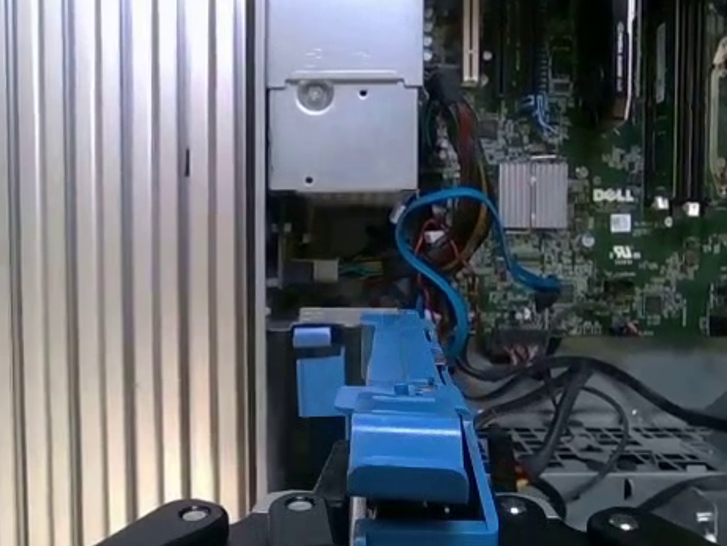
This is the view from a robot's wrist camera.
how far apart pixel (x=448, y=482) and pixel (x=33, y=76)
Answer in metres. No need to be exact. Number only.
0.42
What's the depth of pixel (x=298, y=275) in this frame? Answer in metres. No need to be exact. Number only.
0.29
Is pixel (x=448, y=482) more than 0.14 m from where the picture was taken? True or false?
false
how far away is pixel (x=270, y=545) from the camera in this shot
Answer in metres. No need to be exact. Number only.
0.10
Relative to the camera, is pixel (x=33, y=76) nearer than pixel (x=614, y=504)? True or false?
false
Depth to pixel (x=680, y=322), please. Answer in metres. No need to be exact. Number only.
0.42
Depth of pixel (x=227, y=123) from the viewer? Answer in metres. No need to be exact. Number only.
0.42
